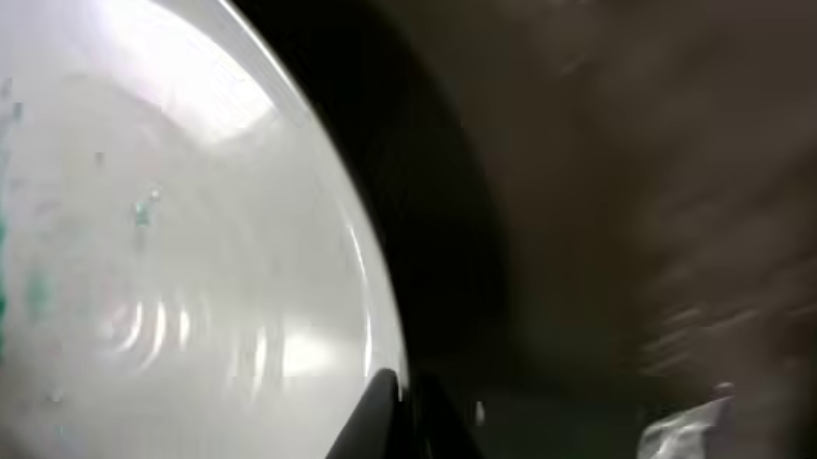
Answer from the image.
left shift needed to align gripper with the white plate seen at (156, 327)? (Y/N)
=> Y
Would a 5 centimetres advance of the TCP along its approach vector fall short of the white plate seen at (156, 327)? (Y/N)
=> N
